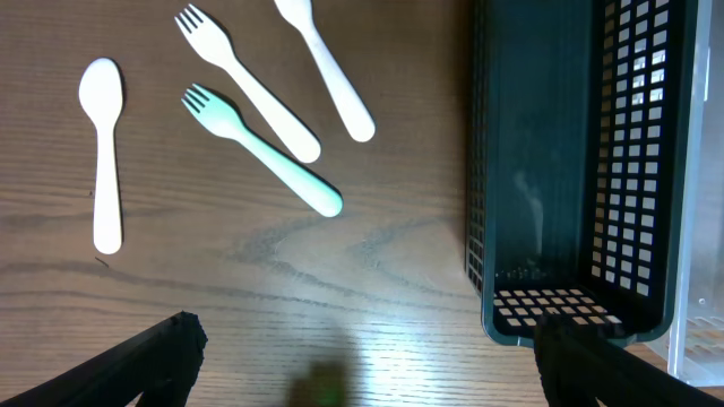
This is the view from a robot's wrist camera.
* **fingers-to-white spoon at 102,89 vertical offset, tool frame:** Up: 2.6 centimeters.
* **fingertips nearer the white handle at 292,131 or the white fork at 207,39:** The white handle.
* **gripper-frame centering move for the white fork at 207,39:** Left: 12.6 centimeters, up: 6.2 centimeters.
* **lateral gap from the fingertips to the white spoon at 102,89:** Left: 21.3 centimeters.
